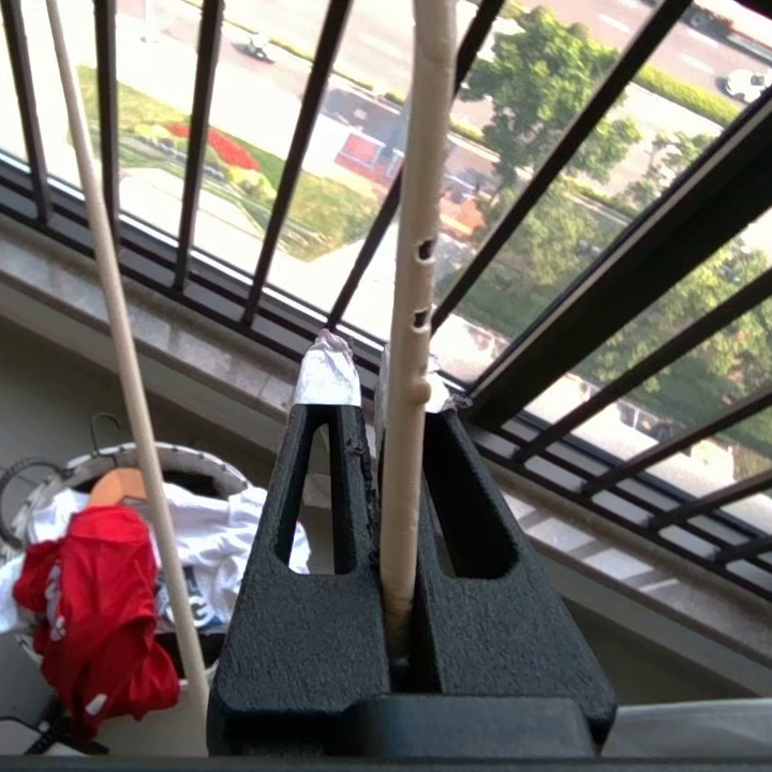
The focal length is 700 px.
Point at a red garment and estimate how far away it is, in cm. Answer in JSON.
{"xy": [87, 577], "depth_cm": 86.1}
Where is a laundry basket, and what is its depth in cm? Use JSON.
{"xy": [182, 459], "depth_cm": 104.5}
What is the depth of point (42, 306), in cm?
120.2
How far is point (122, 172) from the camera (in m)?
1.012
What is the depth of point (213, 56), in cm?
75.1
